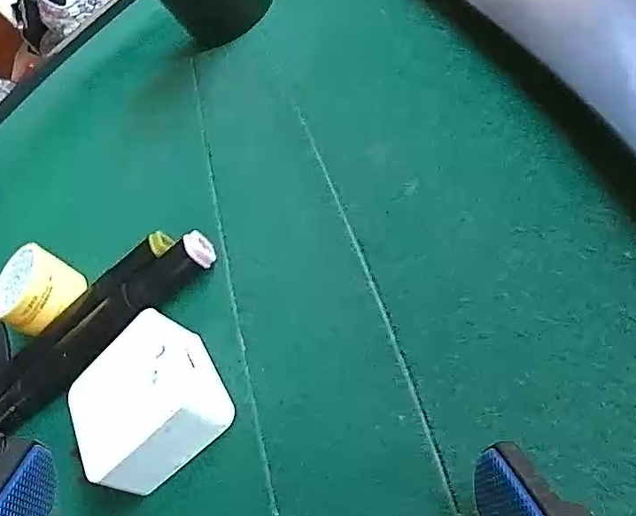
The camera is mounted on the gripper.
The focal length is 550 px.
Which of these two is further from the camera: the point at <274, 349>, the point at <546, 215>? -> the point at <274, 349>
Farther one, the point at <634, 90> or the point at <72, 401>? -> the point at <72, 401>
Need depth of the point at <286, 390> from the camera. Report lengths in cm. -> about 16.7 cm
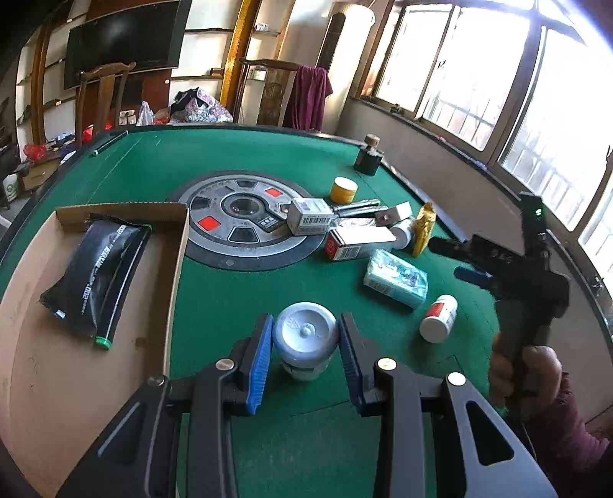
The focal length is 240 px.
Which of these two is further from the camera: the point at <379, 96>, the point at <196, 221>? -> the point at <379, 96>
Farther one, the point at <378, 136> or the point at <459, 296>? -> the point at <378, 136>
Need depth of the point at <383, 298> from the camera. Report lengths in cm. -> about 25.5 cm
